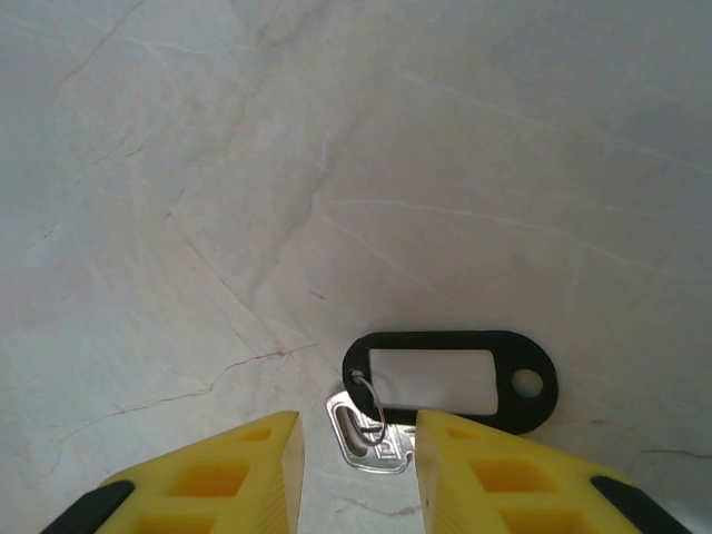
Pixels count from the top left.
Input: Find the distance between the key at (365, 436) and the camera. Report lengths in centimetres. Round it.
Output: about 12 cm
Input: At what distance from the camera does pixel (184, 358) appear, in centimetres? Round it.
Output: about 15 cm
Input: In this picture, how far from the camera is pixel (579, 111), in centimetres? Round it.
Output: about 8 cm
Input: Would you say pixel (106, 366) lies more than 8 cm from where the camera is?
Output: yes
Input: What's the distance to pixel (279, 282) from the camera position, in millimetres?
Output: about 121 mm
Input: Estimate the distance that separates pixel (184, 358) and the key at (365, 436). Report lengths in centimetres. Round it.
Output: about 7 cm
